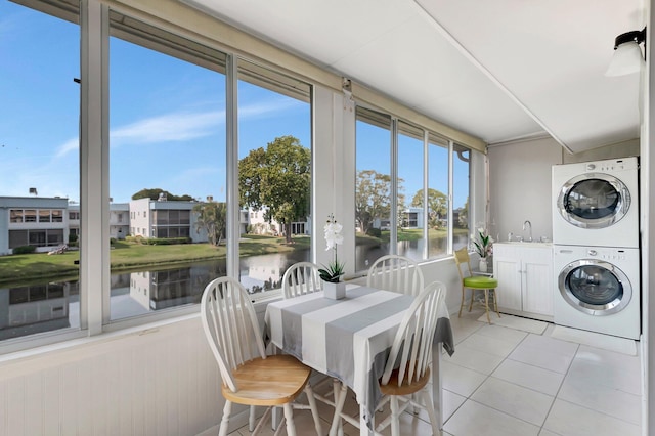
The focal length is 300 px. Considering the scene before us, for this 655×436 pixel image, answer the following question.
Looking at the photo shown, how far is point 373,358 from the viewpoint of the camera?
1352mm

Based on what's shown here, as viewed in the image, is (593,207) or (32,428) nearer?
(32,428)

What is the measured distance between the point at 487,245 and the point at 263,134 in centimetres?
350

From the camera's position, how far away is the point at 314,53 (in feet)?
7.54

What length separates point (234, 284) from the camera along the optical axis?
176 cm

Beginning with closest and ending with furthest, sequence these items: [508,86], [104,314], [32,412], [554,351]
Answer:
[32,412]
[104,314]
[508,86]
[554,351]

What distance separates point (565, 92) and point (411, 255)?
2.11m

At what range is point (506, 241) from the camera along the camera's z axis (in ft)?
15.1

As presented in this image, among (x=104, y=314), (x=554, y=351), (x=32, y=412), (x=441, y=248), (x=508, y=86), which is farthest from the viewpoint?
(x=441, y=248)

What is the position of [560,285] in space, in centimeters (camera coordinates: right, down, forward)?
(250, 72, 327)

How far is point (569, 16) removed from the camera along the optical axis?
1.29m

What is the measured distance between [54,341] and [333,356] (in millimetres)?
1328

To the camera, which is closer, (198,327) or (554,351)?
(198,327)

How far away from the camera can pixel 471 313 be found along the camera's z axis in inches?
157

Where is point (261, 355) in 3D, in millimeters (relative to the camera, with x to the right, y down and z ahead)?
(-393, 820, 1812)

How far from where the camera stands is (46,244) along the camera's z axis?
1483 mm

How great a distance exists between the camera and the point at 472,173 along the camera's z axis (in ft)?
15.1

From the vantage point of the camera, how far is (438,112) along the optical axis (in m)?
3.46

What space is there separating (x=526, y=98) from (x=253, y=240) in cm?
224

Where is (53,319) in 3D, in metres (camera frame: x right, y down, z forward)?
(-1.34, 0.50, 1.48)

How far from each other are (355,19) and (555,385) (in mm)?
2983

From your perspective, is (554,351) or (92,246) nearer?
(92,246)

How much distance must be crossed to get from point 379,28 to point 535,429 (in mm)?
2681
